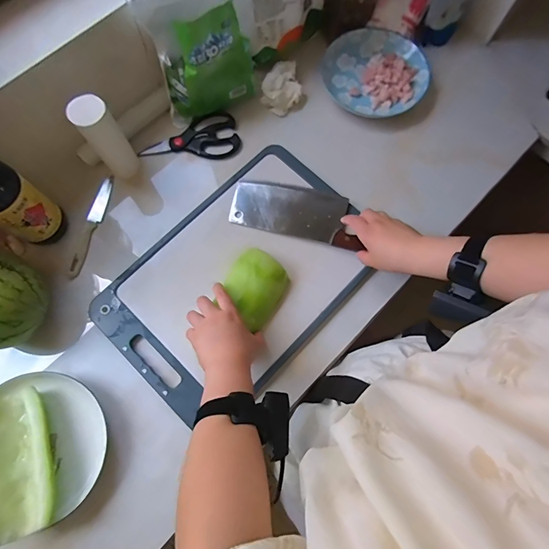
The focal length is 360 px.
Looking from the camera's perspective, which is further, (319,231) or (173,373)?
(319,231)

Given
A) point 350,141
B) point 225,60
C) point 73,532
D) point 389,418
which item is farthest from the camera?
point 350,141

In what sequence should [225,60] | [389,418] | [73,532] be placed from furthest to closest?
[225,60]
[73,532]
[389,418]

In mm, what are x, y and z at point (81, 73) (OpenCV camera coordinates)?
(-329, -343, 626)

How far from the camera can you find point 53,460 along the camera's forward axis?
0.498 meters

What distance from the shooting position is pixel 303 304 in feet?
1.886

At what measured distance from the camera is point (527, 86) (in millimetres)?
718

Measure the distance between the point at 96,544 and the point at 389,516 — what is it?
50.9 cm

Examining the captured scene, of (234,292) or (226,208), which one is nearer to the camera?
(234,292)

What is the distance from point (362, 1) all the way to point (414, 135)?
27.3 cm

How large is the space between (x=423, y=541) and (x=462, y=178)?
685 mm

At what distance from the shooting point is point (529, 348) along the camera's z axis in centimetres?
20.8

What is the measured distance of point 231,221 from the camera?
0.615 meters

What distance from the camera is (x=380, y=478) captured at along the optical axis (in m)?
0.194

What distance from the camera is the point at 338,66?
71.1cm

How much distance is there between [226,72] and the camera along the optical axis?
613mm

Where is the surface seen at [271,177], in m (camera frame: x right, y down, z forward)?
(-0.006, -0.170, 0.641)

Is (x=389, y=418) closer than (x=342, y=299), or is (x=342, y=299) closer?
(x=389, y=418)

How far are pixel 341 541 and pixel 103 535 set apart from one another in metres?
0.465

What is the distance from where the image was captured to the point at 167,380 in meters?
0.544

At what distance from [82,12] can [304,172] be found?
39.7 cm

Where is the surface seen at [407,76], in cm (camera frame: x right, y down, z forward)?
(25.0, -37.2, 68.6)

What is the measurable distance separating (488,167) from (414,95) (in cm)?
19.8
